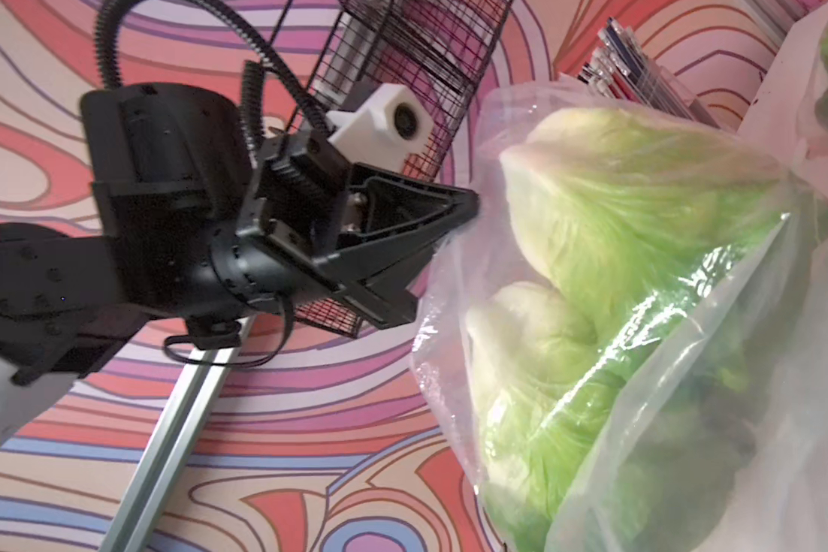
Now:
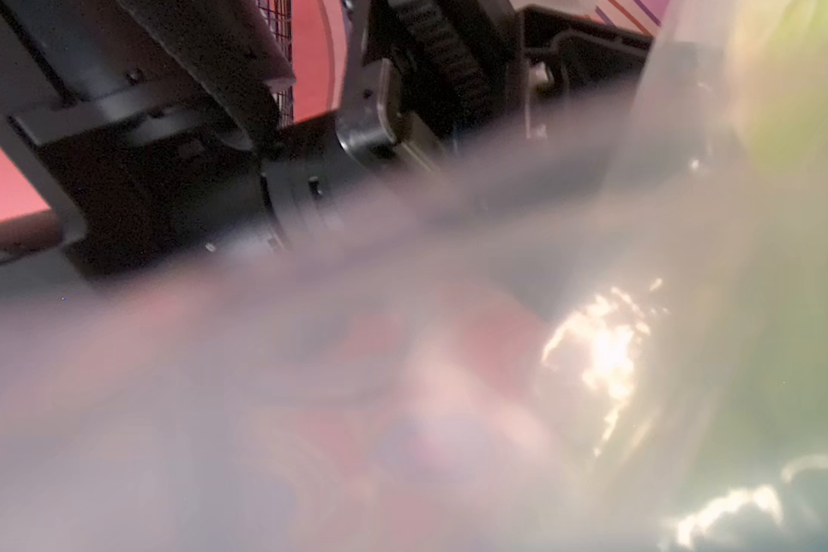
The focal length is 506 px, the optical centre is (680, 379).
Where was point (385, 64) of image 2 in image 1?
moved
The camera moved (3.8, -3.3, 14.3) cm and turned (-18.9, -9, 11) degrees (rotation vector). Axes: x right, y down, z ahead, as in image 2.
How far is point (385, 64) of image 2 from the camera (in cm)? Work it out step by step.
Match in image 1: it moved, so can't triangulate
Estimated depth ≈ 13.0 cm
